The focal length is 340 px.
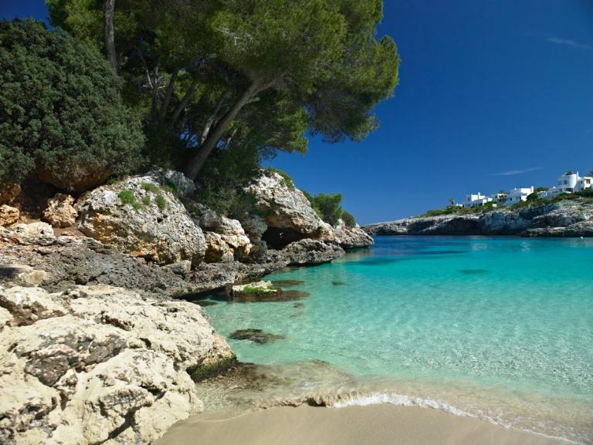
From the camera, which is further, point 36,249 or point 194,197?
point 194,197

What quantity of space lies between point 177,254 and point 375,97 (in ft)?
37.7

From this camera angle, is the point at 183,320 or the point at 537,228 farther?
the point at 537,228

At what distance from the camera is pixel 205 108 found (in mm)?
17656

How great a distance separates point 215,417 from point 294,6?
43.1 feet

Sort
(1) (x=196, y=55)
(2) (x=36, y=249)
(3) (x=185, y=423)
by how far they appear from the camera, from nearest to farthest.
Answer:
(3) (x=185, y=423) < (2) (x=36, y=249) < (1) (x=196, y=55)

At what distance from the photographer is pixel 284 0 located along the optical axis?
1205cm

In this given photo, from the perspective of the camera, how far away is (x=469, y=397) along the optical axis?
3.91 m

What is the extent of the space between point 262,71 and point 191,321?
10.4 m

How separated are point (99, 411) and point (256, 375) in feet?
7.08

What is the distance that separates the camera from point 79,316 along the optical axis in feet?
12.3

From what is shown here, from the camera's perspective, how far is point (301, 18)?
1159cm

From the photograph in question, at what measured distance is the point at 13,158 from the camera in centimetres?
841

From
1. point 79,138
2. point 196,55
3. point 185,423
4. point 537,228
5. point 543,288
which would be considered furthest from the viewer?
point 537,228

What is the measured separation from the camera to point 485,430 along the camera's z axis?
10.6ft

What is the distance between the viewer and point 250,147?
17.6m

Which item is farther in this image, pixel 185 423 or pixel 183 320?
pixel 183 320

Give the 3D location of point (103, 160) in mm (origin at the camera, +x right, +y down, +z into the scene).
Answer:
(-5699, -1843, 9891)

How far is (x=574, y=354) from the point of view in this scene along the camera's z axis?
17.2ft

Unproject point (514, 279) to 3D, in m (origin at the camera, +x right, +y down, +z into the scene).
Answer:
(8.61, 2.26, 13.25)

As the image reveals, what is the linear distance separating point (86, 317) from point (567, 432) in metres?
5.07

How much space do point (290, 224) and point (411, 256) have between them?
1051 cm

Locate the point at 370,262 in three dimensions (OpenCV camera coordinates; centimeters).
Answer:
(476, 259, 2167)
